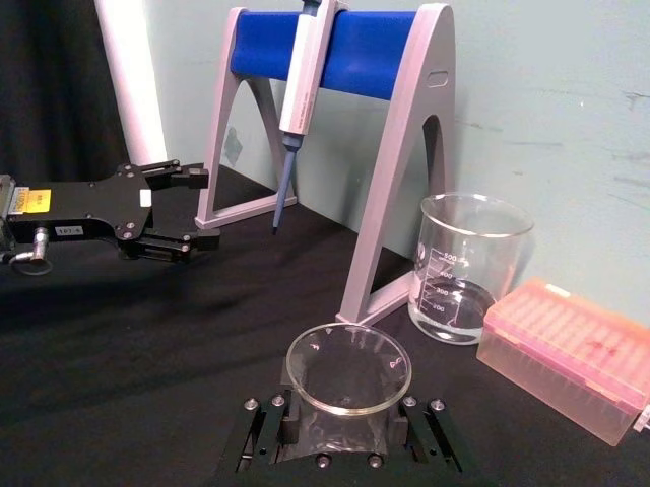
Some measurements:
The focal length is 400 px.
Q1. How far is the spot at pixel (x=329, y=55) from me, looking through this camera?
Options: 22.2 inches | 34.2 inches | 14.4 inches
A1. 14.4 inches

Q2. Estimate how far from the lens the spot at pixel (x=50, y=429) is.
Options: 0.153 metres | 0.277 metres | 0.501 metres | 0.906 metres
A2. 0.277 metres

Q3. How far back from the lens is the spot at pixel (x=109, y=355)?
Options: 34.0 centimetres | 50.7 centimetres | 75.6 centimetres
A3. 34.0 centimetres

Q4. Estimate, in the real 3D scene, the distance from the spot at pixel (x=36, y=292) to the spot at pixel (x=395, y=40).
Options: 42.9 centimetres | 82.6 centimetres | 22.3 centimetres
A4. 42.9 centimetres

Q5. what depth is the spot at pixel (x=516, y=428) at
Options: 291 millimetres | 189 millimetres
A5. 291 millimetres

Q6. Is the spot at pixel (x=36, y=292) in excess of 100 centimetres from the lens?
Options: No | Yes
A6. No

